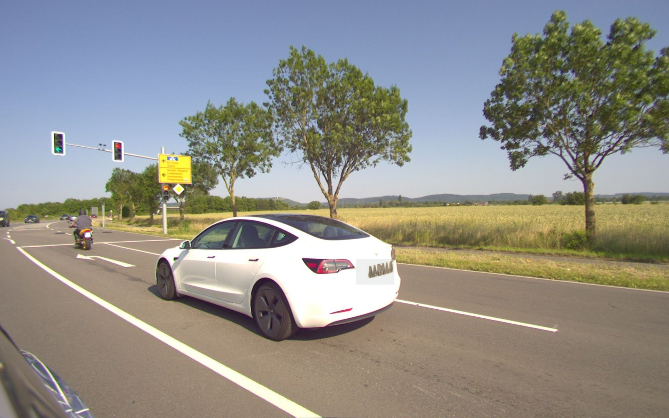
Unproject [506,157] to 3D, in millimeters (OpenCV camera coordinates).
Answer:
(9243, -2548, 18103)

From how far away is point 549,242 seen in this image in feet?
50.5

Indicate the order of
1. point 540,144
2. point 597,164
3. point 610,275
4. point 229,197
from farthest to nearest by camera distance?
1. point 229,197
2. point 540,144
3. point 597,164
4. point 610,275

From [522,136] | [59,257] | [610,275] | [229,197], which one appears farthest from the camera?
[229,197]

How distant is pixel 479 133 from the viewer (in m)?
18.1

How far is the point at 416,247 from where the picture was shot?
3.95 meters

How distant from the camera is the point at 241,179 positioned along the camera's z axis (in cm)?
3931

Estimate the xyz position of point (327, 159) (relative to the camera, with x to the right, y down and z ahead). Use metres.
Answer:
(-0.16, -3.32, 24.58)

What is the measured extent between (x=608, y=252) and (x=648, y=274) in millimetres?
5781

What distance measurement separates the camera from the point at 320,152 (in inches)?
913

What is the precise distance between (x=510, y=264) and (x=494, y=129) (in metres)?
9.07

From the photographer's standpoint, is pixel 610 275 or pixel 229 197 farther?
pixel 229 197

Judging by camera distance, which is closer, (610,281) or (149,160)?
(610,281)

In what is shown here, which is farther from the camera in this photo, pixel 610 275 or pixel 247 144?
pixel 247 144

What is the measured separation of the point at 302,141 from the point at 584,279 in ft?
65.5

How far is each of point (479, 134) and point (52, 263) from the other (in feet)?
61.4

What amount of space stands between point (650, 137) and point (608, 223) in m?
5.30

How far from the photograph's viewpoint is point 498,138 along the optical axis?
18.2 meters

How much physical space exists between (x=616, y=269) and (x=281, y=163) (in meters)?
21.7

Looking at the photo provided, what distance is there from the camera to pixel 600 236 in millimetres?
14236

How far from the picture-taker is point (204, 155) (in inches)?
1432

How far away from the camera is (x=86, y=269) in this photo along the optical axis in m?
9.40

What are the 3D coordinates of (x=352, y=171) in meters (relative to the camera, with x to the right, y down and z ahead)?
(1.65, -2.50, 24.86)
